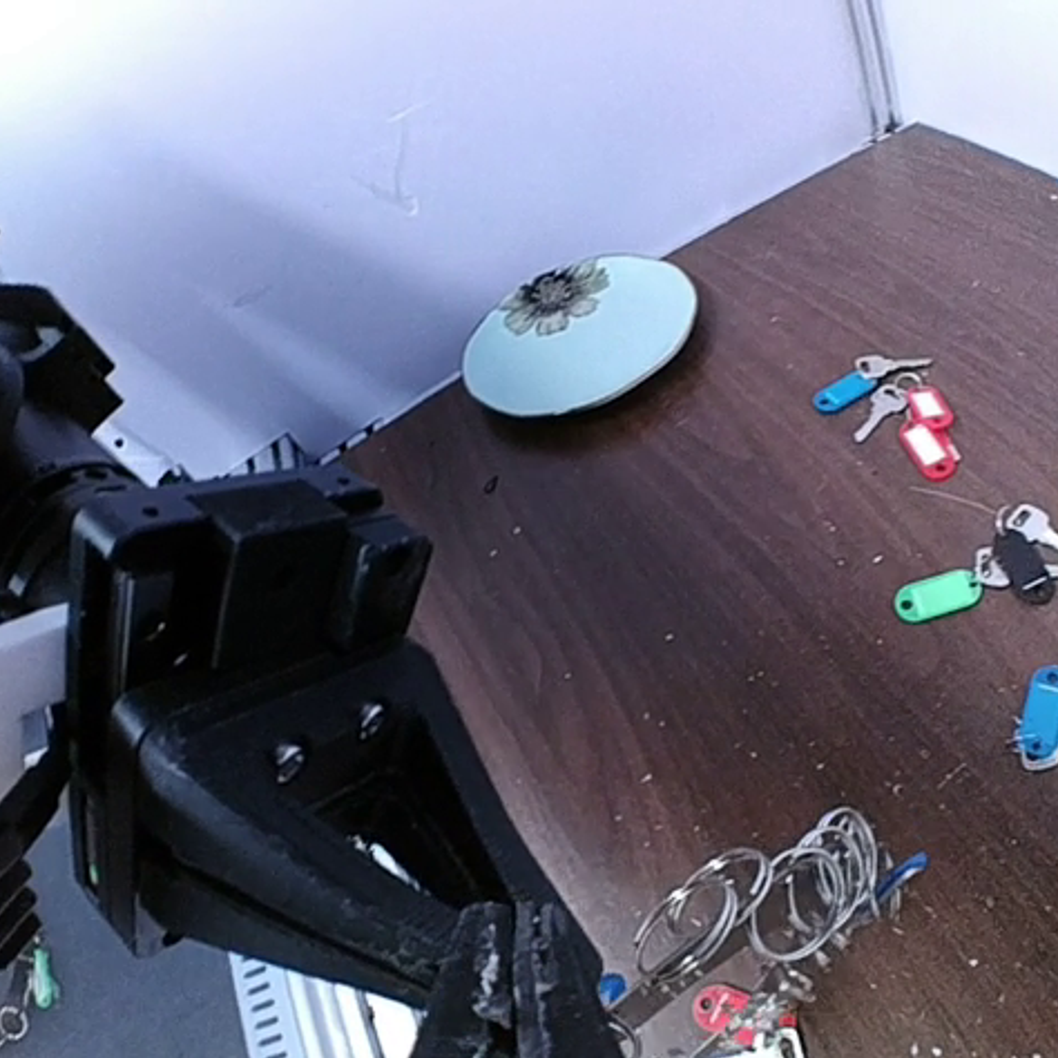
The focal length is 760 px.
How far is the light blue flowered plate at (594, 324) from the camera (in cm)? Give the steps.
True span ≈ 19.3 cm
Opposite edges: (465, 369), (695, 303)
Span in pixels = √((695 − 465)² + (369 − 303)²) = 239 px
Depth = focal length × true span ÷ span in pixels = 760 × 19.3 ÷ 239 = 61.4 cm
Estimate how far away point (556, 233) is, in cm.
67.2
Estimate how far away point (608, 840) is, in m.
0.356
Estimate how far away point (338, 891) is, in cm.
10.5
